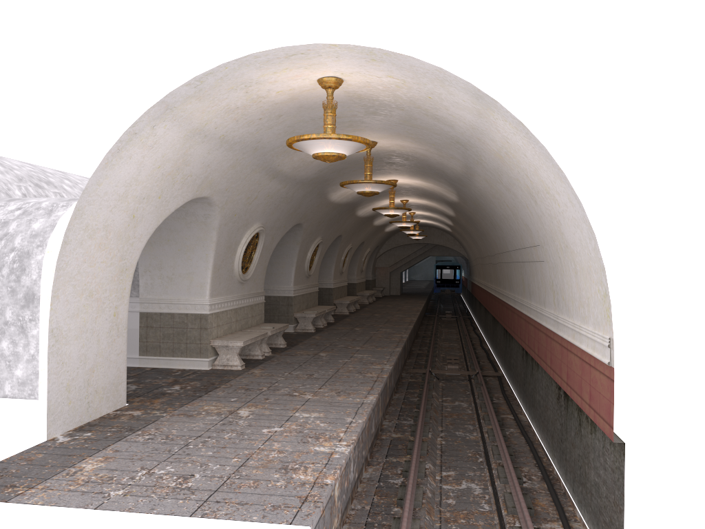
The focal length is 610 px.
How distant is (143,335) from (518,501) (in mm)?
6893

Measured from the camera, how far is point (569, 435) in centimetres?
791

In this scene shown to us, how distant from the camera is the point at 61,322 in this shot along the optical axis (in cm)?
656

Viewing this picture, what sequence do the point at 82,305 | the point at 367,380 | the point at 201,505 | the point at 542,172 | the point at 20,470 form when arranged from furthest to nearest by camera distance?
the point at 367,380 → the point at 82,305 → the point at 542,172 → the point at 20,470 → the point at 201,505

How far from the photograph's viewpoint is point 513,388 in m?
14.2

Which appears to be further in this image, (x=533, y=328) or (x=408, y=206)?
(x=408, y=206)

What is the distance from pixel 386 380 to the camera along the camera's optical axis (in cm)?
1006

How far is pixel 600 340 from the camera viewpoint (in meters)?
5.89

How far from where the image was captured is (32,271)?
8228mm

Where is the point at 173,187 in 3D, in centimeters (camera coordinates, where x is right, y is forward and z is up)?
(-234, 801, 102)

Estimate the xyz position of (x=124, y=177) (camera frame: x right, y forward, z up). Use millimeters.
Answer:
(-2553, 6829, 974)

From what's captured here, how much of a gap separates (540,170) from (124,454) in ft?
16.6

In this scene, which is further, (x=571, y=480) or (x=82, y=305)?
(x=571, y=480)

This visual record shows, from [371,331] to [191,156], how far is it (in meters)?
10.0

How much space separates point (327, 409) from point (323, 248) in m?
11.8

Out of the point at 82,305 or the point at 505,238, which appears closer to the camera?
the point at 82,305

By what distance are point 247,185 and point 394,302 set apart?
2013cm

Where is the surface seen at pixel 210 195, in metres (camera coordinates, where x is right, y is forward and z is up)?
(-2.15, 9.22, 1.04)

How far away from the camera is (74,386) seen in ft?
22.4

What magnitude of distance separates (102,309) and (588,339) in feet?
18.3

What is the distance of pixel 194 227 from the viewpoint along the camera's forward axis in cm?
1028

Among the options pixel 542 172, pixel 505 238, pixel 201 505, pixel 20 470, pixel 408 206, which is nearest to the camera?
pixel 201 505

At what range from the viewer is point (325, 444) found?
249 inches
